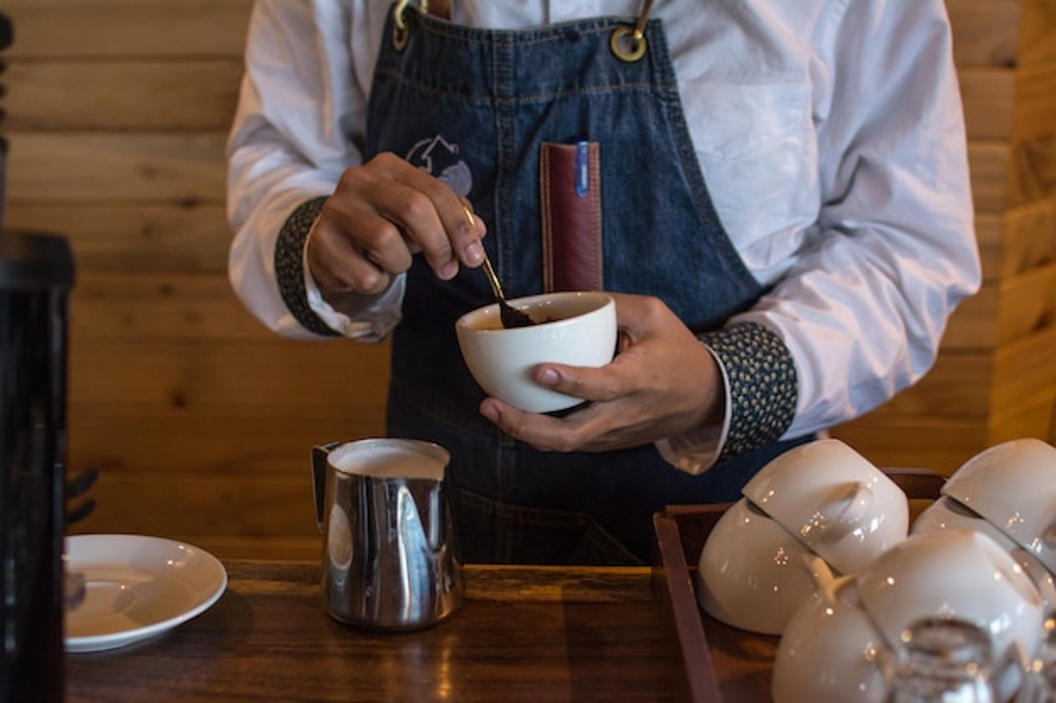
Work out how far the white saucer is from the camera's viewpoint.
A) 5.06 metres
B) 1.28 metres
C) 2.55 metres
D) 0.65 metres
B) 1.28 metres
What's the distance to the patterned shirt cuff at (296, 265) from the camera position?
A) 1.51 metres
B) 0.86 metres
A) 1.51 metres
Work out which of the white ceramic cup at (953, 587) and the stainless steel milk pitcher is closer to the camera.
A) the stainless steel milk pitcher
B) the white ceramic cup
B) the white ceramic cup
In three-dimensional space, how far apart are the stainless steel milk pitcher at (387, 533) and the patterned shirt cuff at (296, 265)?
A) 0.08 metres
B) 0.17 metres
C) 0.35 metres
C) 0.35 metres
